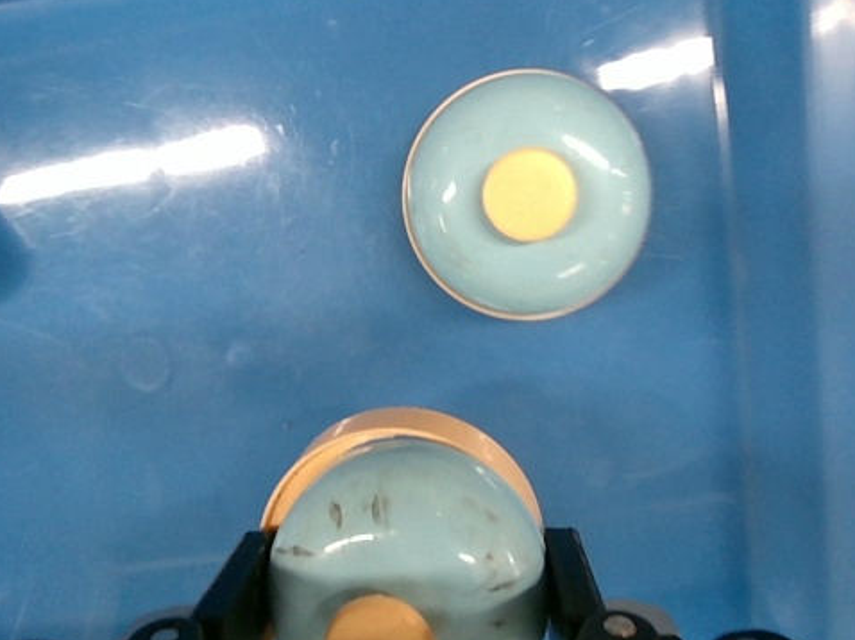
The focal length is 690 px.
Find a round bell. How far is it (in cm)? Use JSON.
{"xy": [524, 195], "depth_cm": 14.6}
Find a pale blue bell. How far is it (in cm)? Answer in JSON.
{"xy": [397, 581], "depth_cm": 12.1}
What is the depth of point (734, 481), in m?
0.194
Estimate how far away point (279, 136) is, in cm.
19.2
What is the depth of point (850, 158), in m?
0.152
